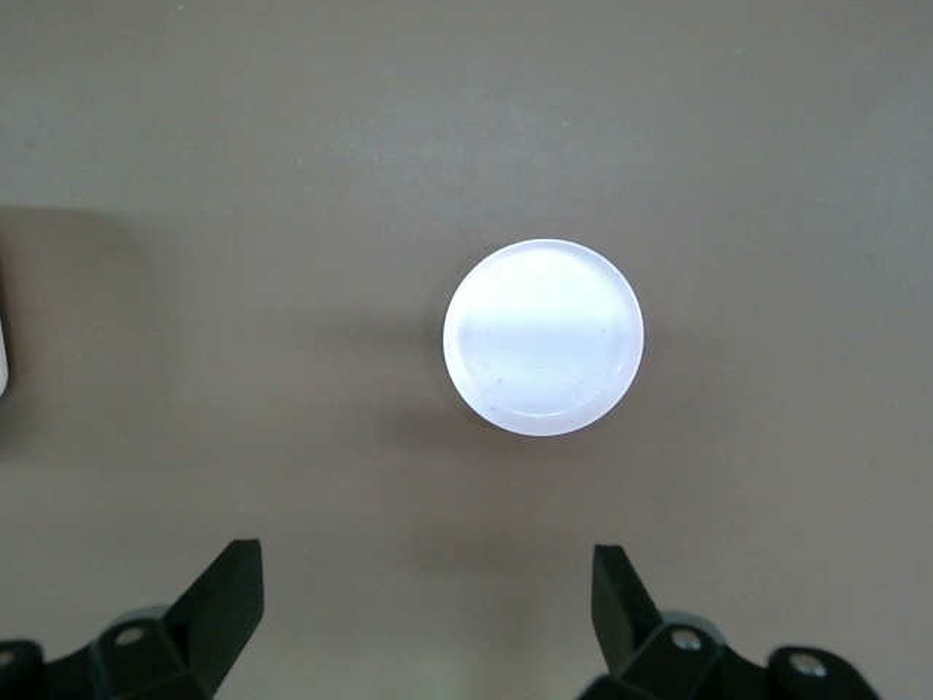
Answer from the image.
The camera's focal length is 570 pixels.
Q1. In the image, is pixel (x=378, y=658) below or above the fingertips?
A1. In the image, pixel (x=378, y=658) is below the fingertips.

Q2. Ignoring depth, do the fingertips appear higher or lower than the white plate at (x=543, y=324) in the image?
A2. The fingertips are lower in the image.

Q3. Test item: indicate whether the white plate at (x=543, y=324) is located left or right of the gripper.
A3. That's right.

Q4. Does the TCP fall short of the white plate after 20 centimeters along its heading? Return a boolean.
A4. true

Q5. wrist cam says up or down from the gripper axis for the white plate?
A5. The answer is up.

